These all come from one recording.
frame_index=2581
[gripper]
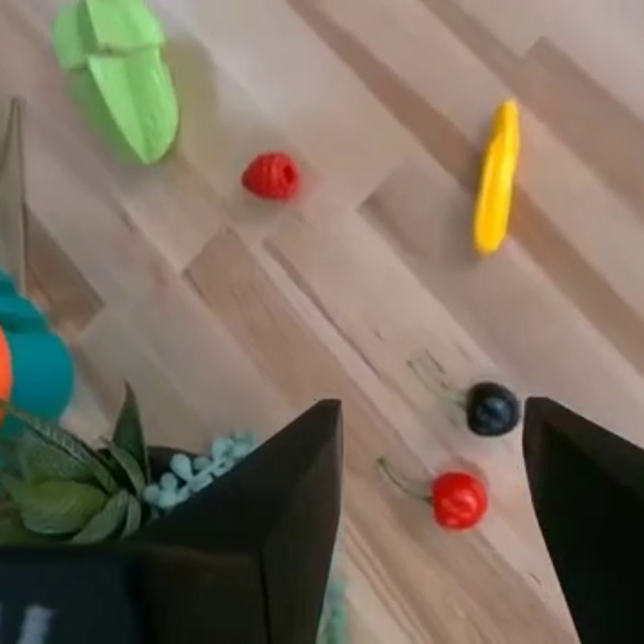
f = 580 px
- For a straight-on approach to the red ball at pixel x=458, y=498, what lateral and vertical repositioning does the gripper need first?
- For the TCP to aim directly at the red ball at pixel x=458, y=498, the required in-plane correction is 23 mm right and 109 mm down.
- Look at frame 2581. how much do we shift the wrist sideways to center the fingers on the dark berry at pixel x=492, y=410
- Seen from the wrist camera, the dark berry at pixel x=492, y=410 is offset from the fingertips by 36 mm right.
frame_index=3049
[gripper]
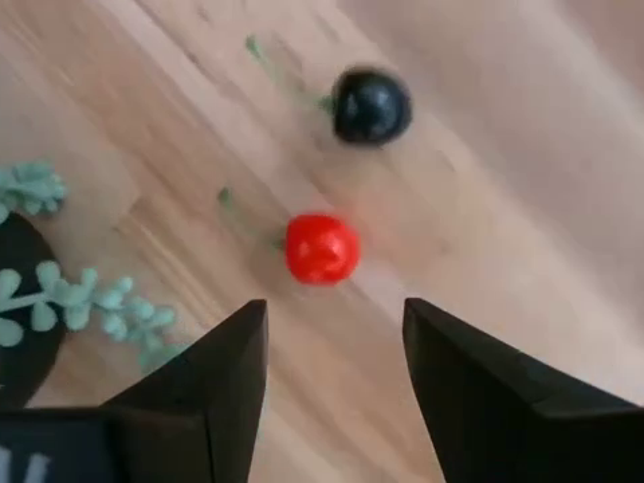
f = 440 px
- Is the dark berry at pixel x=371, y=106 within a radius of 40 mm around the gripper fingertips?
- no
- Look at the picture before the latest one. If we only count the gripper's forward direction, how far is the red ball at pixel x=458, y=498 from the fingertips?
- The approach-axis offset between the TCP and the red ball at pixel x=458, y=498 is 119 mm.
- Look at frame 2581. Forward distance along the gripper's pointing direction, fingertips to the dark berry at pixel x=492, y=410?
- The gripper's remaining advance to be level with the dark berry at pixel x=492, y=410 is 123 mm.
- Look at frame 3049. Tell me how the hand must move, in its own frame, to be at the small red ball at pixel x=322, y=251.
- My fingers reach the small red ball at pixel x=322, y=251 once I move 3 mm left, 3 mm up and 35 mm forward.
